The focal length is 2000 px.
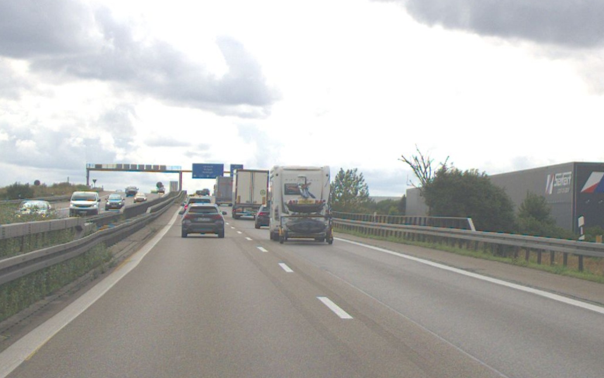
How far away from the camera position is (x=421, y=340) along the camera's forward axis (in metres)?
22.7

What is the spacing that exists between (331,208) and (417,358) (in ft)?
168

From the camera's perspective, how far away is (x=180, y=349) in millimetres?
20884

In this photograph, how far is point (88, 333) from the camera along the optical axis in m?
23.2

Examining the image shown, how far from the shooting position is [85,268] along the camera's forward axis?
37464mm

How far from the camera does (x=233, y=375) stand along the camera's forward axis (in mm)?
17731

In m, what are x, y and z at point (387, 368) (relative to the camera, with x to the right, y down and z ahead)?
(0.80, 1.67, 18.68)

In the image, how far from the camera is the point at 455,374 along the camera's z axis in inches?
717

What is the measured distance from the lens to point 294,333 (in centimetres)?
2365

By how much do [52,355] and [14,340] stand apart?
6.84ft

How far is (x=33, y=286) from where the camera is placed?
2783 cm

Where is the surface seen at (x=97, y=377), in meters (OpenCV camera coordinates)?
(-1.77, 1.63, 17.32)

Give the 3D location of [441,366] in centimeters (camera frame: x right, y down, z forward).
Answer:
(132, 166, 1898)

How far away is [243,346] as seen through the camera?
69.8 ft
